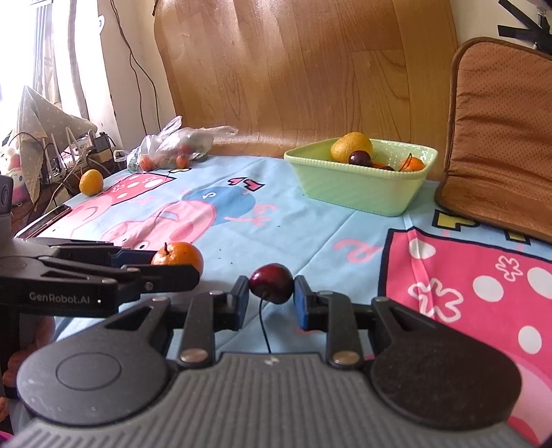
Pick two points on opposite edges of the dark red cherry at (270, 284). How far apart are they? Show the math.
Physical span ≈ 2.2 cm
Opposite edges: (266, 300), (278, 263)
Span in pixels = √((278 − 266)² + (300 − 263)²) = 39 px
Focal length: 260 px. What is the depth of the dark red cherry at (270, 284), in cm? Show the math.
Distance = focal length × physical span ÷ span in pixels = 260 × 2.2 ÷ 39 = 14.7 cm
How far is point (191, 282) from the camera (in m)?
0.165
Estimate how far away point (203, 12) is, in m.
0.455
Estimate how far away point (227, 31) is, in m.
0.457
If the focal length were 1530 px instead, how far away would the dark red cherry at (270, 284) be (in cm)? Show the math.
Distance = focal length × physical span ÷ span in pixels = 1530 × 2.2 ÷ 39 = 86.3 cm
